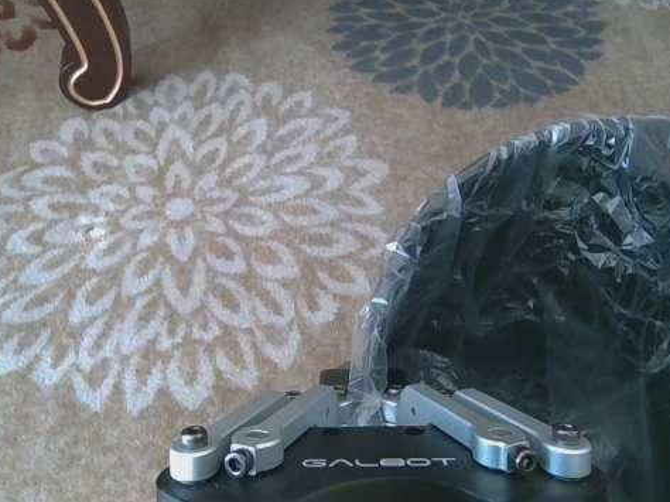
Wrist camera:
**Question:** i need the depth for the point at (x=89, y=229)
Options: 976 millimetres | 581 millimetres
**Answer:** 581 millimetres

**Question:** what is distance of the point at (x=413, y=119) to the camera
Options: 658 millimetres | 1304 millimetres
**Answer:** 658 millimetres

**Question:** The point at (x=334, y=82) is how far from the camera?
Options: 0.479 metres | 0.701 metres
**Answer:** 0.701 metres

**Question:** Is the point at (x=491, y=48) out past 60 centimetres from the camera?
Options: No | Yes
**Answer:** Yes

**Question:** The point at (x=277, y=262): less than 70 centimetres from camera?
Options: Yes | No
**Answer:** Yes

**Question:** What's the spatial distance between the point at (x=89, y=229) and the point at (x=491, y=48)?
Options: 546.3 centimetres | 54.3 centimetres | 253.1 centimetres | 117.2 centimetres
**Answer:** 54.3 centimetres

